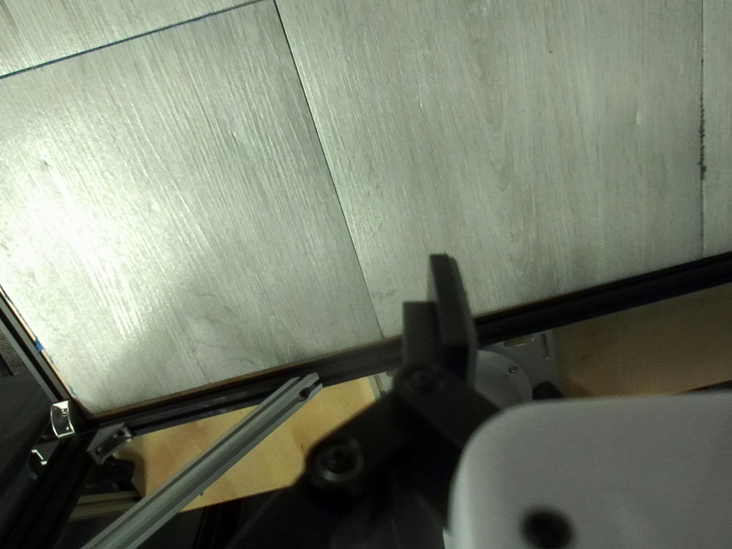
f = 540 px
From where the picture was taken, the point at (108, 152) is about 437 millimeters away.
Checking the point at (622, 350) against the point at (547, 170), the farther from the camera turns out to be the point at (622, 350).
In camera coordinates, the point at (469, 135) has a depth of 437 millimeters.
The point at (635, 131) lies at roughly 438 millimeters from the camera.
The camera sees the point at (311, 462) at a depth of 99 millimeters.
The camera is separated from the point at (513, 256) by 488 millimeters.
